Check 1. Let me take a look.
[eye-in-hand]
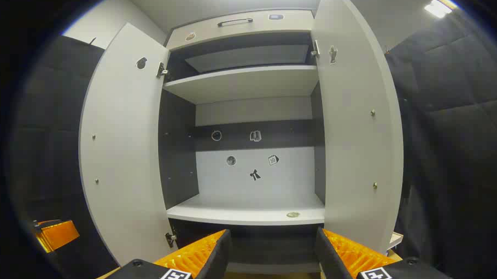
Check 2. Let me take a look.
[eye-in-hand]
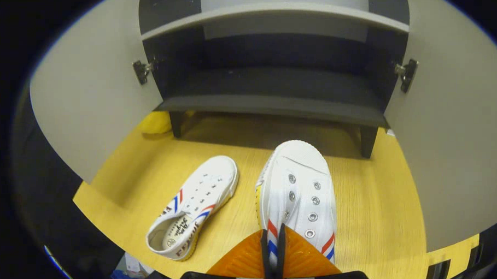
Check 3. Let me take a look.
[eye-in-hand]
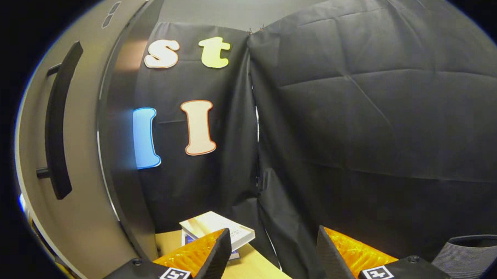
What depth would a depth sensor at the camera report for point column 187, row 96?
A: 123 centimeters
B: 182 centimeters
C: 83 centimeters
C: 83 centimeters
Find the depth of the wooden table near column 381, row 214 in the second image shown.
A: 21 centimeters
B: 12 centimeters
A: 21 centimeters
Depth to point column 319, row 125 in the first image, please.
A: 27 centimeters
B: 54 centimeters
B: 54 centimeters
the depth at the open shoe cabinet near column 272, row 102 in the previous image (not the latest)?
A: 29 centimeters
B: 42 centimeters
A: 29 centimeters
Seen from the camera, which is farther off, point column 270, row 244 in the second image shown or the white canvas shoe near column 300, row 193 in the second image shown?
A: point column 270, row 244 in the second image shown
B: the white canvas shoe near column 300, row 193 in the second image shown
B: the white canvas shoe near column 300, row 193 in the second image shown
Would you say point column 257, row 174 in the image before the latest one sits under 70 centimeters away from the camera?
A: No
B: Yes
B: Yes
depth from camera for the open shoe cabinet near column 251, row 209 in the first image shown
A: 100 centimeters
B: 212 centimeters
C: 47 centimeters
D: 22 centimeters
C: 47 centimeters
